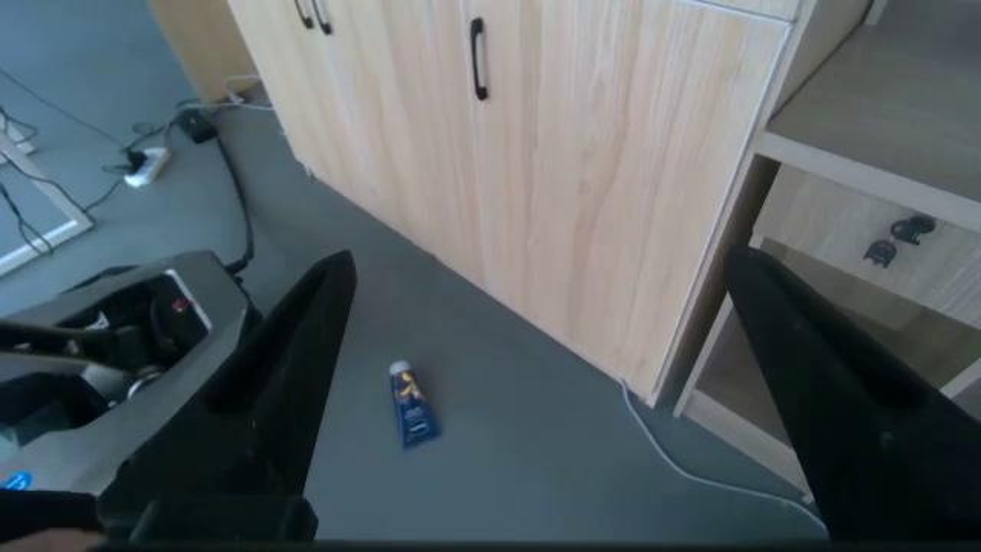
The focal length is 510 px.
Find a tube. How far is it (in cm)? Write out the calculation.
Location: (414, 407)
Edge pixels: (396, 362), (422, 442)
Apparent size = sqrt((422 - 396)^2 + (442 - 362)^2) = 84 px
Actual size: about 18.3 cm
Depth = focal length * actual size / apparent size = 510 * 18.3 / 84 = 111.1 cm
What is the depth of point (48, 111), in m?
1.812
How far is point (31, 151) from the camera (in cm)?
167.6
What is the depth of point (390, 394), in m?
1.131
